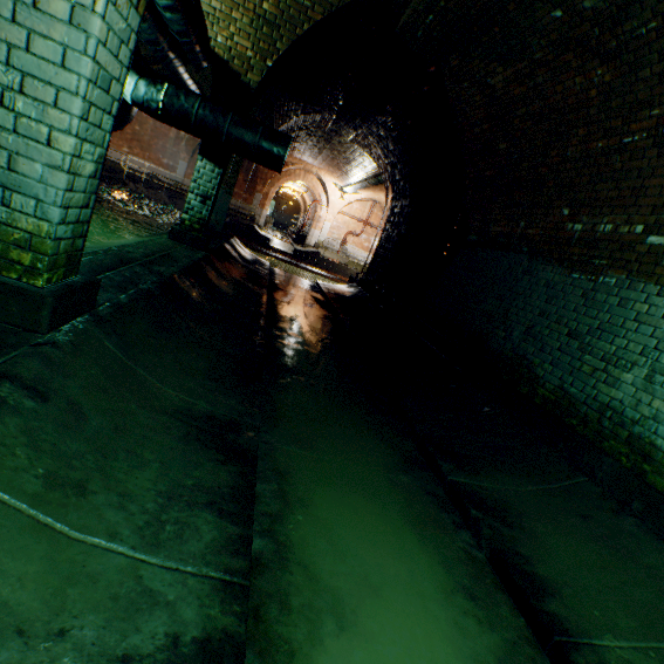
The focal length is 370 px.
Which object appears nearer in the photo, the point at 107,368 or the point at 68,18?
the point at 68,18

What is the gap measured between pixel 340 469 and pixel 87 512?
5.78 feet

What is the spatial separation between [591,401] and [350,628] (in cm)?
334

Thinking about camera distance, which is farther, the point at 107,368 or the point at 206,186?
the point at 206,186

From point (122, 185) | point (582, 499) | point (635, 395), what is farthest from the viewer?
point (122, 185)

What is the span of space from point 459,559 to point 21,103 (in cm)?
355

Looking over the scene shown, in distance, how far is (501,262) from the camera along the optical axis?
5.89 meters

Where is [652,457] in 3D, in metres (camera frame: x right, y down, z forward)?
(2.64, 1.04, 3.17)

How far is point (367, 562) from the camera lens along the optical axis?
2.10m

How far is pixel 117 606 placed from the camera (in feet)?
4.12

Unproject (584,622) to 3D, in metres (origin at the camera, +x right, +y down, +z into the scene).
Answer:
(1.42, 1.64, 2.14)

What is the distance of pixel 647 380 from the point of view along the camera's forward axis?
340 centimetres

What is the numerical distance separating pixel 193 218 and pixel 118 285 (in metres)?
3.76

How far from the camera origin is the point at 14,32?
1707 mm

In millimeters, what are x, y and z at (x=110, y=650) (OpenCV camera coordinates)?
(-689, 989, 1139)

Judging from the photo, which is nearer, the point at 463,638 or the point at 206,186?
the point at 463,638

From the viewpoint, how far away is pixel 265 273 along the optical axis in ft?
31.4

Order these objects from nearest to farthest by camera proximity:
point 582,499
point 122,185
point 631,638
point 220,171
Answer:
point 631,638 < point 582,499 < point 220,171 < point 122,185

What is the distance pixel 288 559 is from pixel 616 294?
13.3 feet

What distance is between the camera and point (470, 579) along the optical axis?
2307 mm

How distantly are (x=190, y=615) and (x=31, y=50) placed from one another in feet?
8.39

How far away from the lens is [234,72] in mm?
5954

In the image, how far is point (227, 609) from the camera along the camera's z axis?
1.43 m
